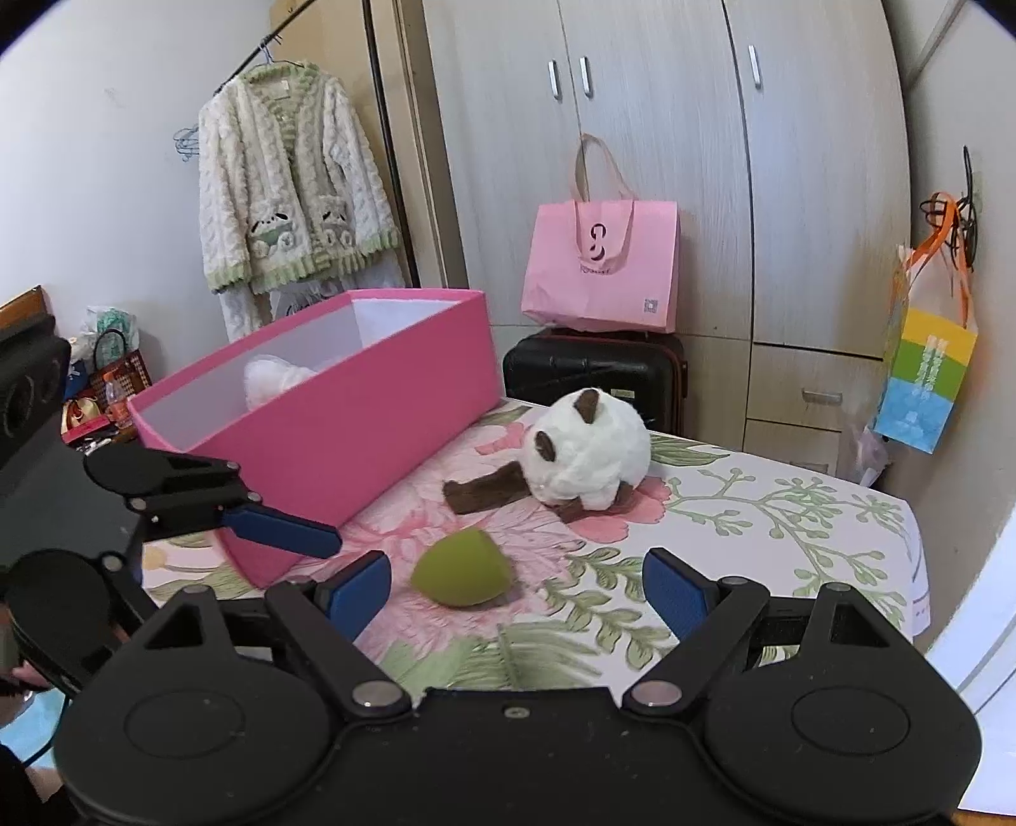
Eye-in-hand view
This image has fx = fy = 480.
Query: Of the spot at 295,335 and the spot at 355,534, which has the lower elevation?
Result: The spot at 355,534
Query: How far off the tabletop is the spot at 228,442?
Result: 10.0 cm
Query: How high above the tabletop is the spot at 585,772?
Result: 14.6 cm
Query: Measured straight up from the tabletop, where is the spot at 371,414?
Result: 6.4 cm
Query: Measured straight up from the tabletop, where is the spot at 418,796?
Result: 14.9 cm
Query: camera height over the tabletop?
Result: 19.8 cm
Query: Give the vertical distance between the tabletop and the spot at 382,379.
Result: 8.3 cm
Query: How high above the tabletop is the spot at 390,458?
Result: 2.3 cm
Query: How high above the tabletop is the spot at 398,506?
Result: 0.0 cm
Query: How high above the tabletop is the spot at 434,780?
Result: 14.9 cm
